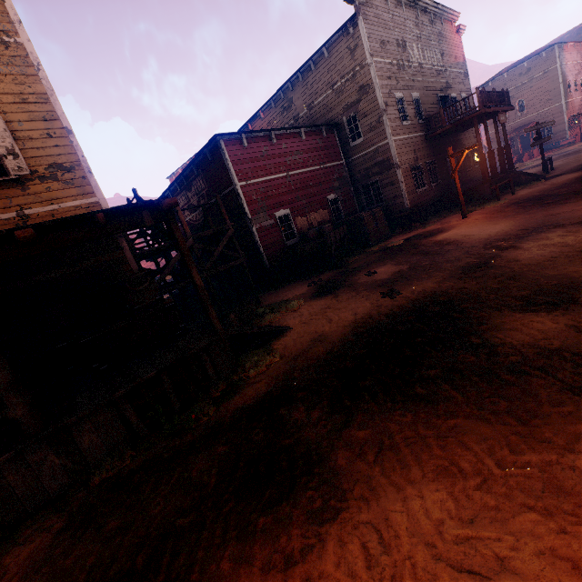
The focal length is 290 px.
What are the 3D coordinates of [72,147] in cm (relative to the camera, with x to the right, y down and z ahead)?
(-585, -383, 779)

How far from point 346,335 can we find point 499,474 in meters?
3.83

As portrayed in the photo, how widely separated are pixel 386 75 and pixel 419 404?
18296 mm

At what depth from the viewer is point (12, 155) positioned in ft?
22.9

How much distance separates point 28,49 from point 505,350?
12200mm

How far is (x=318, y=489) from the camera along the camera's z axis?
116 inches

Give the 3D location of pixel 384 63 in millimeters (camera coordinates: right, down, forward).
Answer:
(5022, -12274, 15680)

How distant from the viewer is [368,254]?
14.0m

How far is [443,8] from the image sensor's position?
65.8 ft

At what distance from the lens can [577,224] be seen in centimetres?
781

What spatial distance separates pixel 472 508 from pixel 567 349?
8.38ft

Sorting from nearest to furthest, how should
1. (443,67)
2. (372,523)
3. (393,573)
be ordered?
(393,573) → (372,523) → (443,67)

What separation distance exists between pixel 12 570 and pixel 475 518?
4.89m

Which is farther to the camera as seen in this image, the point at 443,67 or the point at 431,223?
the point at 443,67

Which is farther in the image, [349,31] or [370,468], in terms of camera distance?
[349,31]

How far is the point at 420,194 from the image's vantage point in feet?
57.3

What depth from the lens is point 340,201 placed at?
1736 cm

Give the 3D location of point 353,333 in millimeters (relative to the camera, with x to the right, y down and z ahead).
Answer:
(1323, 898, 6180)

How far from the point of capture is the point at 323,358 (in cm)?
556

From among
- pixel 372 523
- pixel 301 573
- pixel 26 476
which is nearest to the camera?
pixel 301 573

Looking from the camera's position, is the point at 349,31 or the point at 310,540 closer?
the point at 310,540

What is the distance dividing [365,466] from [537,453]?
1.51 metres

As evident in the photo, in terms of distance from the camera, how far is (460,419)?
10.3 feet
